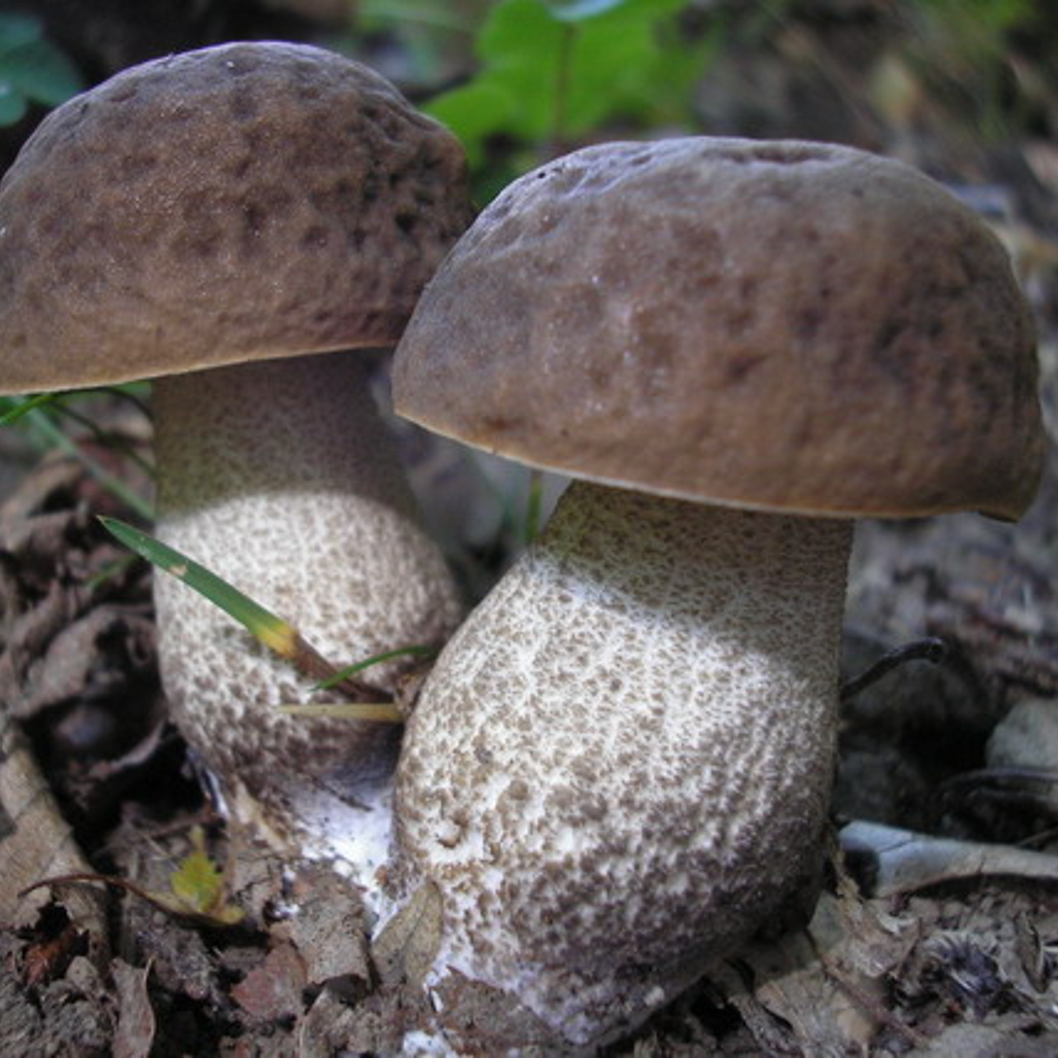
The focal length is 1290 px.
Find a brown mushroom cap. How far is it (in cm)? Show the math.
Pixel: (737, 333)
Edge pixels: (424, 298), (1034, 367)
Span in the image = √((1034 - 424)² + (367 - 298)²) = 614 px
True span ≈ 5.6 cm
Depth = focal length · true span / span in the image = 1290 · 5.6 / 614 = 11.8 cm
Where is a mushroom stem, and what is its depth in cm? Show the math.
Pixel: (625, 751)
Edge pixels: (511, 989), (744, 514)
Span in the image = √((744 - 511)² + (989 - 514)²) = 529 px
True span ≈ 5.8 cm
Depth = focal length · true span / span in the image = 1290 · 5.8 / 529 = 14.1 cm
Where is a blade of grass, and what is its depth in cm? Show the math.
Pixel: (234, 605)
Edge pixels: (102, 516), (372, 695)
Span in the image = √((372 - 102)² + (695 - 516)²) = 324 px
True span ≈ 3.8 cm
Depth = focal length · true span / span in the image = 1290 · 3.8 / 324 = 15.1 cm
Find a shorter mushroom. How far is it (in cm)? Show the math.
Pixel: (685, 533)
Edge pixels: (536, 1009), (811, 147)
Span in the image = √((811 - 536)² + (1009 - 147)²) = 905 px
True span ≈ 9.3 cm
Depth = focal length · true span / span in the image = 1290 · 9.3 / 905 = 13.3 cm
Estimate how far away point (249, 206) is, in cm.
14.2
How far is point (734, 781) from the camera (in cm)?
14.0
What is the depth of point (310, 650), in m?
0.16
